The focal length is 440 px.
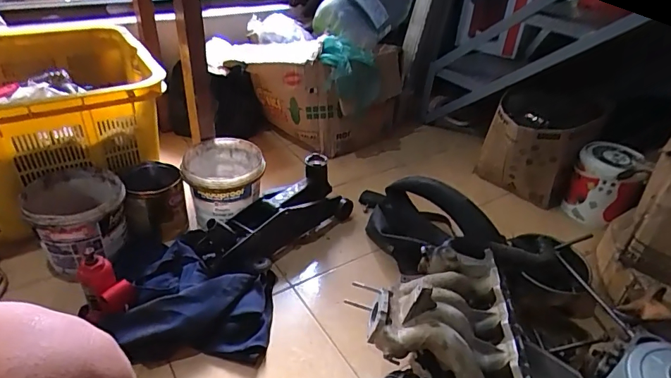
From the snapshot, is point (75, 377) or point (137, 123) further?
point (137, 123)

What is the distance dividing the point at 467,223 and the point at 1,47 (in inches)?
58.86

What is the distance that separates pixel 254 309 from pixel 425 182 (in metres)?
0.54

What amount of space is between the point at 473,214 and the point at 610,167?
48.3 cm

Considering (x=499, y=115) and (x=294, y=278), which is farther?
(x=499, y=115)

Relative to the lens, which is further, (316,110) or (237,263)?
(316,110)

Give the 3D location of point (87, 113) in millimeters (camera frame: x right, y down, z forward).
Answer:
(-588, -178, 1043)

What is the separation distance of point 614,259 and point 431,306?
624 mm

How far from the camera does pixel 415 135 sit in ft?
6.05

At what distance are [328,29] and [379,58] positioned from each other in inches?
9.11

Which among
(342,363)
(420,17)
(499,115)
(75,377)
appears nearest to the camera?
(75,377)

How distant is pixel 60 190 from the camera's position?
1088 mm

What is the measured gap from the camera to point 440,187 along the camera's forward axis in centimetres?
114.6

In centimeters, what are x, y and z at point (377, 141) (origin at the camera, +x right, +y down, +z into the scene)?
(15.5, -17.6, 163.0)

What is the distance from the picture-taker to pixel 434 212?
1.29 m

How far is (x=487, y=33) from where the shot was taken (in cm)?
157.4

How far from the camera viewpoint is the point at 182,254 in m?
1.02

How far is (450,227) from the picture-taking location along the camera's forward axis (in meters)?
1.29

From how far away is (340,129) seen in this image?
5.053 ft

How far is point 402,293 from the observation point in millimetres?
826

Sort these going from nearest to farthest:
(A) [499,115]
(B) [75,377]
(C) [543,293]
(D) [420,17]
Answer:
(B) [75,377] < (C) [543,293] < (A) [499,115] < (D) [420,17]

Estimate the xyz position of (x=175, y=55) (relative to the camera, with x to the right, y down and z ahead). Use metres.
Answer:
(-0.585, -0.488, 1.609)

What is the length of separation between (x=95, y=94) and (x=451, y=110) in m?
1.28
